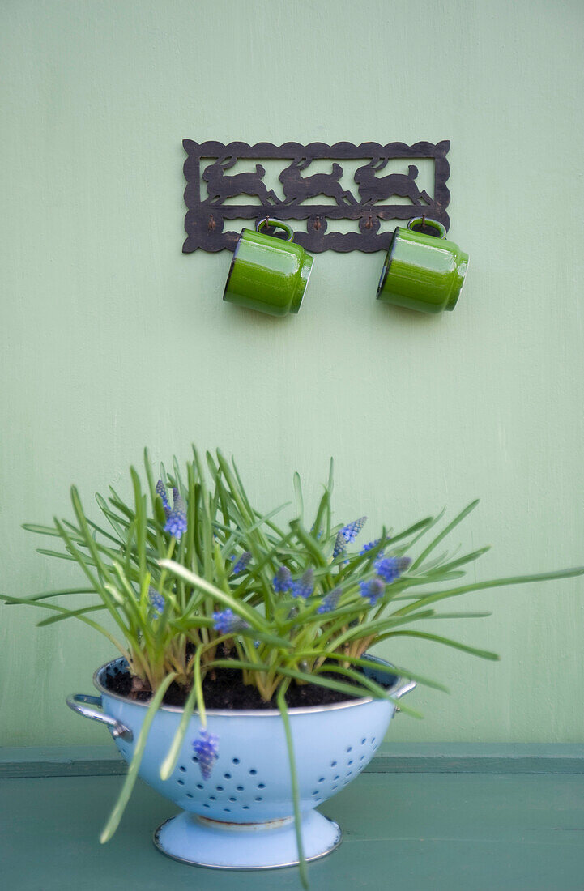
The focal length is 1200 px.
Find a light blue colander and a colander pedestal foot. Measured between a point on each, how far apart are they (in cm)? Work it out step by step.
Light blue colander: at (249, 771), depth ≈ 91.5 cm
Colander pedestal foot: at (245, 841), depth ≈ 97.7 cm
Offset in the image plane ≈ 7.4 cm
Depth offset = 97.7 − 91.5 = 6.2 cm
Distance = √(offset in the image plane² + depth offset²) = √(7.4² + 6.2²) = 9.7 cm
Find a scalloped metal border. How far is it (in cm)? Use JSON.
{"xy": [317, 216], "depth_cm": 123.9}
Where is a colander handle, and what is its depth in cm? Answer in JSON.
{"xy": [98, 715], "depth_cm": 95.7}
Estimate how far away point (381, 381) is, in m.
1.253
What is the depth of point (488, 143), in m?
1.251
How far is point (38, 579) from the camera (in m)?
1.238
